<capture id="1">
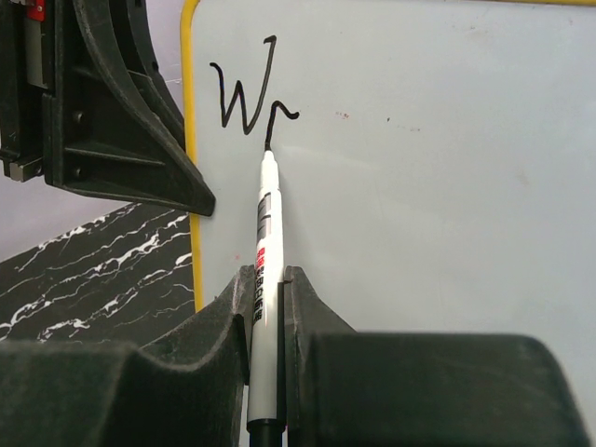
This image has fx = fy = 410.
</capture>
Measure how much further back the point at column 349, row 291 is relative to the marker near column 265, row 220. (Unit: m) 0.051 m
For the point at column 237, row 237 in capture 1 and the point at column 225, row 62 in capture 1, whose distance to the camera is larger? The point at column 237, row 237 in capture 1
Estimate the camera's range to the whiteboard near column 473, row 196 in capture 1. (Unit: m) 0.165 m
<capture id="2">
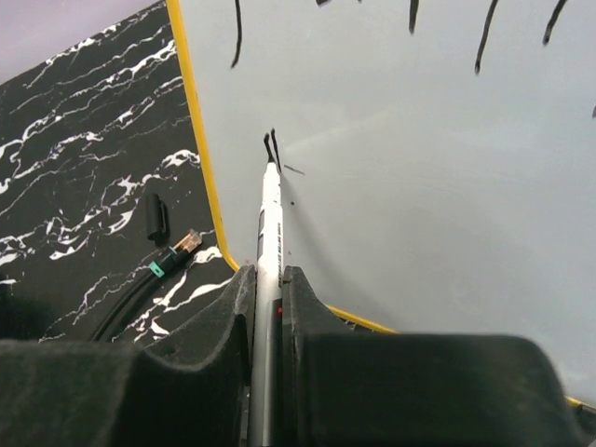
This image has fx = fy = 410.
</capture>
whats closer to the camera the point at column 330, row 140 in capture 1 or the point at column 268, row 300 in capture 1 The point at column 268, row 300 in capture 1
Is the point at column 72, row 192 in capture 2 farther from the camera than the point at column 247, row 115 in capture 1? Yes
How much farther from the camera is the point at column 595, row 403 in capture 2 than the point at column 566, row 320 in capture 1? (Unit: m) 0.032 m
